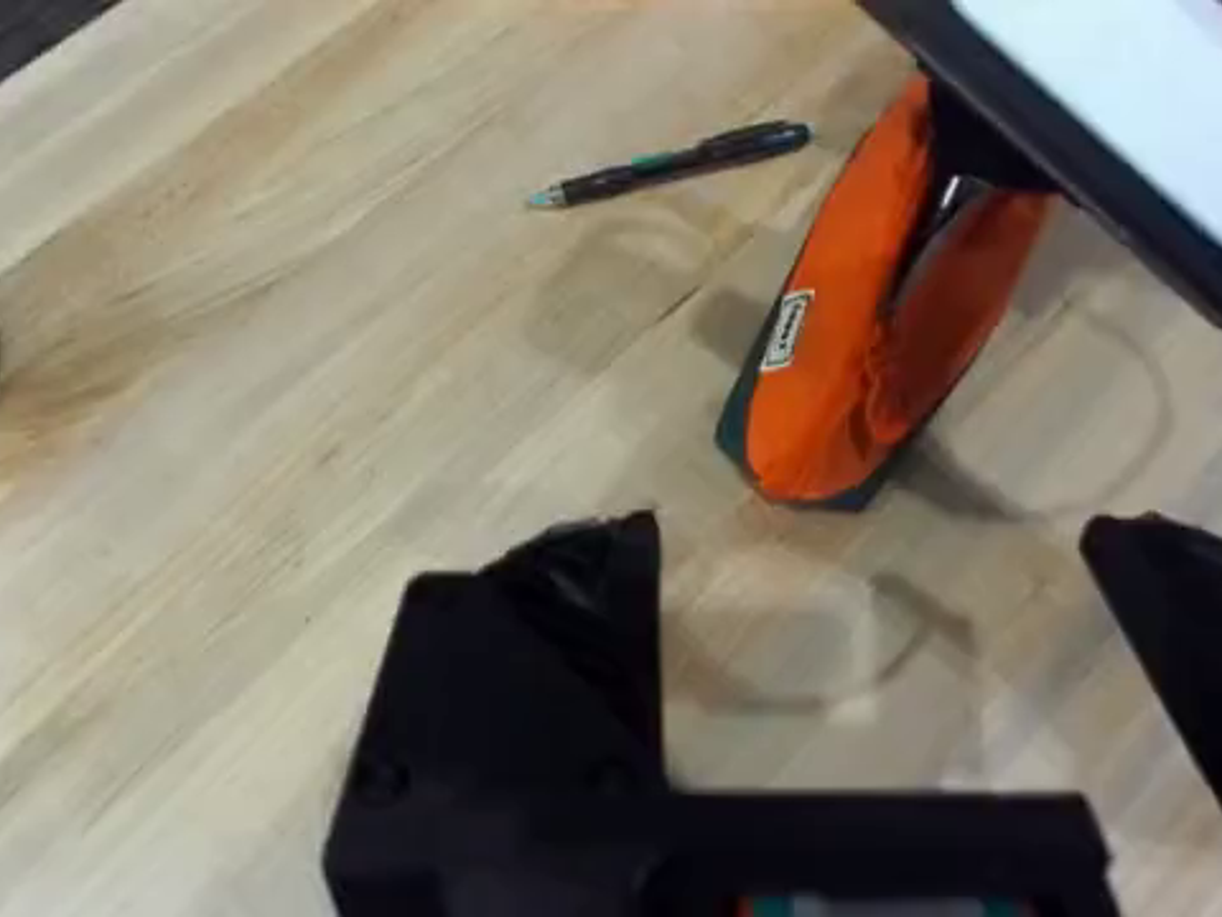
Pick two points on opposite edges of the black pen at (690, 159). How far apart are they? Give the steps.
Real size ≈ 14.5 cm
Edges: (530, 200), (811, 129)
Size in the image = √((811 − 530)² + (200 − 129)²) = 290 px
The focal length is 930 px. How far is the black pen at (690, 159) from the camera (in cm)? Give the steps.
Distance = focal length × real size ÷ size in the image = 930 × 14.5 ÷ 290 = 46.5 cm
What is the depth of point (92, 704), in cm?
38.6
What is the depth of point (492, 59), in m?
0.476
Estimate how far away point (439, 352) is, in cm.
43.4
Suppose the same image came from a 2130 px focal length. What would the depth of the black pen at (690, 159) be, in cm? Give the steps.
Distance = focal length × real size ÷ size in the image = 2130 × 14.5 ÷ 290 = 106.5 cm
